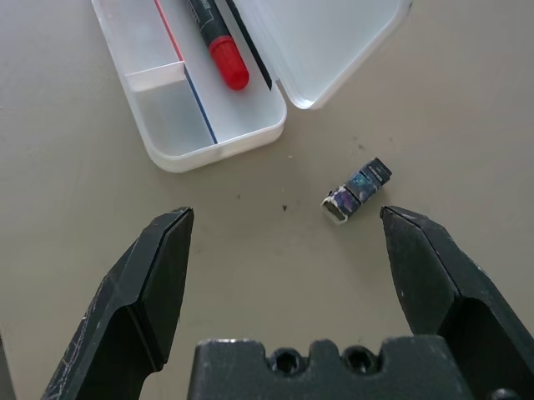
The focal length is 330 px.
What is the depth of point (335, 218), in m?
0.19
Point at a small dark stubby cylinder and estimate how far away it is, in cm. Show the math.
Pixel: (218, 37)
Edges: (207, 48), (231, 36)
Span in pixels = √((231 - 207)² + (48 - 36)²) = 27 px
Real span ≈ 1.7 cm
Distance from the camera = focal length × real span / span in pixels = 330 × 1.7 / 27 = 20.8 cm
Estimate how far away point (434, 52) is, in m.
0.24
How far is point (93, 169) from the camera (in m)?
0.19
